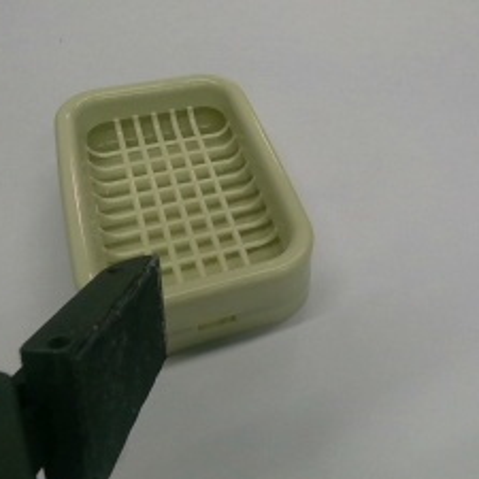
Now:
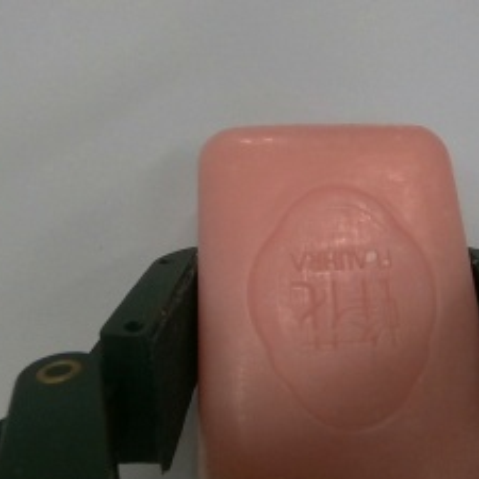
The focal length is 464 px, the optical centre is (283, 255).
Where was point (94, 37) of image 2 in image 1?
out of view
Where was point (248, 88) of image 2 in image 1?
out of view
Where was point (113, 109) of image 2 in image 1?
out of view
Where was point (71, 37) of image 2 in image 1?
out of view
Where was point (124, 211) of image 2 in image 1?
out of view
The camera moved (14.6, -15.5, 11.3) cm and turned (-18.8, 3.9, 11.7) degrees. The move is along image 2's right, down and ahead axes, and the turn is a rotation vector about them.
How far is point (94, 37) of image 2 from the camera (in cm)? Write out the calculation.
Match in image 1: out of view, so can't triangulate
Estimated depth ≈ 13.2 cm
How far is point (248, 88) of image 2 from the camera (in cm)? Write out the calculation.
Match in image 1: out of view, so can't triangulate
Estimated depth ≈ 12.9 cm
